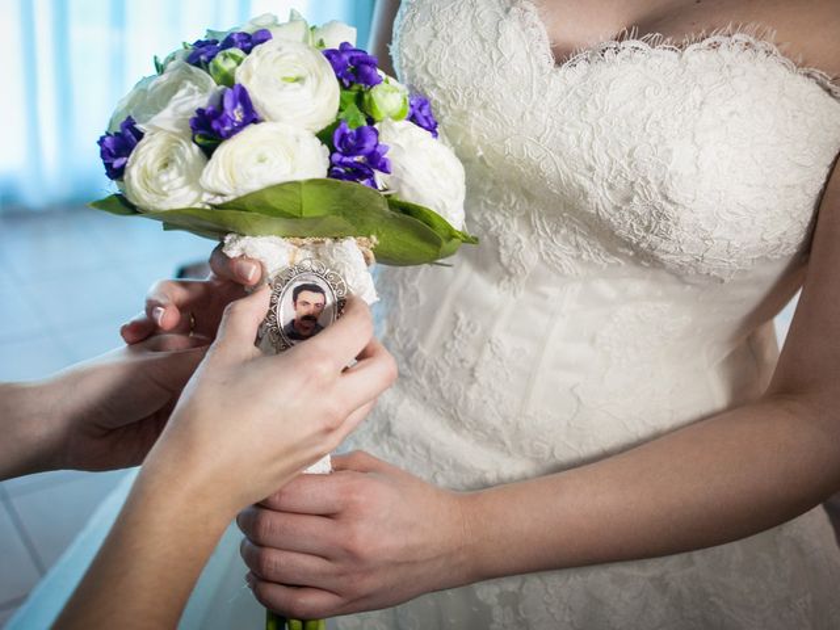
(1) From the image, estimate how long the white rose at pixel 264,159 really is. (Unit: m)
Solution: 0.060 m
(2) From the camera, how far is the white rose at pixel 264,159? (Unit: m)
Solution: 0.538 m
